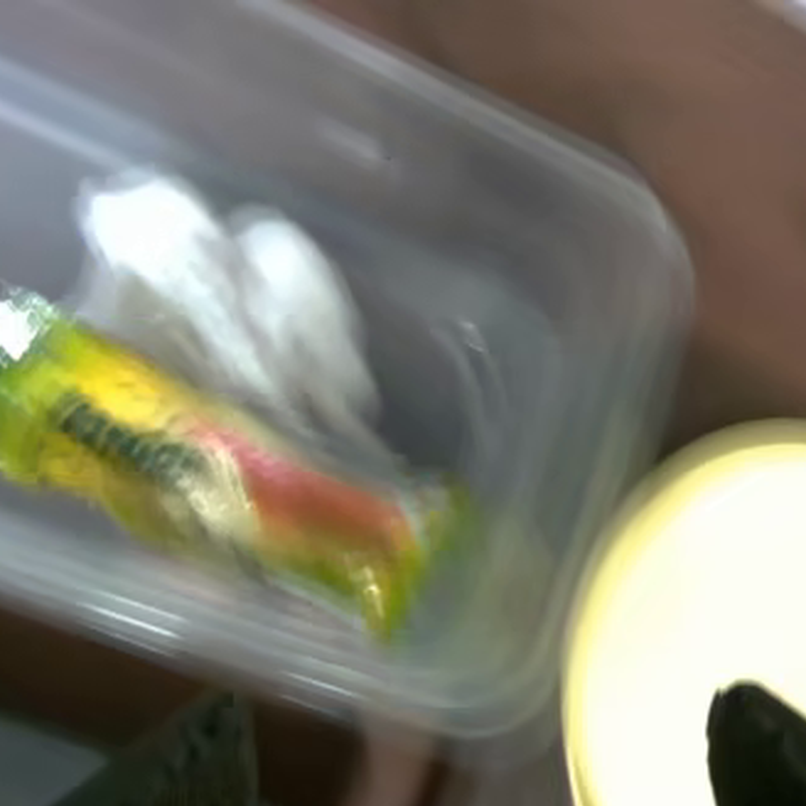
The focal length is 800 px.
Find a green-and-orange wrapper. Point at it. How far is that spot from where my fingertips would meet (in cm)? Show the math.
Where the fingertips would meet: pixel (467, 727), depth ≈ 9.5 cm
Green-and-orange wrapper: pixel (84, 426), depth ≈ 20.0 cm
Ahead = object depth − fingertip depth = 20.0 − 9.5 = 10.5 cm
Right of the fingertips ≈ -9.7 cm
Down from the fingertips ≈ -3.8 cm
Total distance = √(ahead² + right² + down²) = √(10.5² + (-9.7)² + (-3.8)²) = 14.8 cm
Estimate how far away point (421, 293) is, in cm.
27.5
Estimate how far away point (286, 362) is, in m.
0.228
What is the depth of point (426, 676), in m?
0.252
